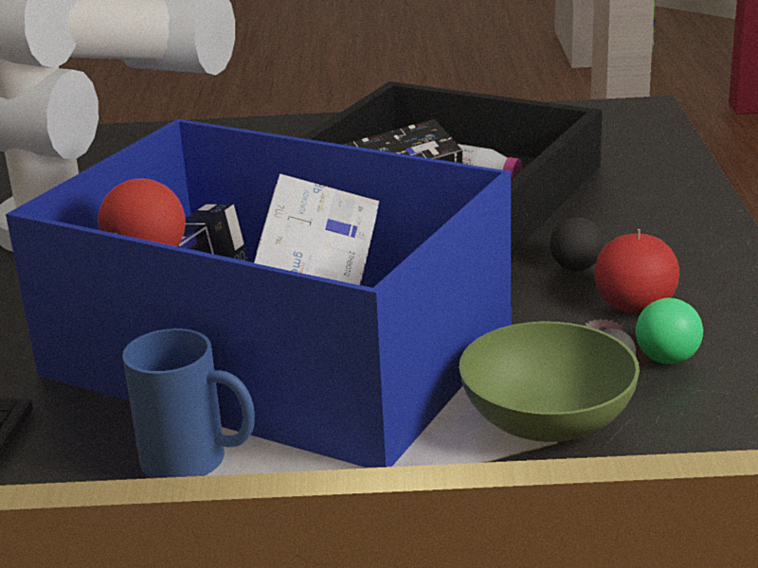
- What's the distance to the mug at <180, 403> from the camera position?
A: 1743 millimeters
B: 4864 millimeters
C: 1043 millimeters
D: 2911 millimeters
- C: 1043 millimeters
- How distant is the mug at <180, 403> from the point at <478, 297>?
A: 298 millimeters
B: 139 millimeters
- A: 298 millimeters
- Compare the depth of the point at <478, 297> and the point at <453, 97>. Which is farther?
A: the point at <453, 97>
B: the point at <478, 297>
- A: the point at <453, 97>
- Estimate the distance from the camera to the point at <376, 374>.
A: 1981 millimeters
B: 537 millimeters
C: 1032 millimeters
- C: 1032 millimeters
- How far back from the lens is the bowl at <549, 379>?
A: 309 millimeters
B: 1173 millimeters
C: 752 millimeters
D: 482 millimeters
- B: 1173 millimeters
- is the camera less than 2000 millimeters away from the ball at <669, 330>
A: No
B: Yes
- B: Yes
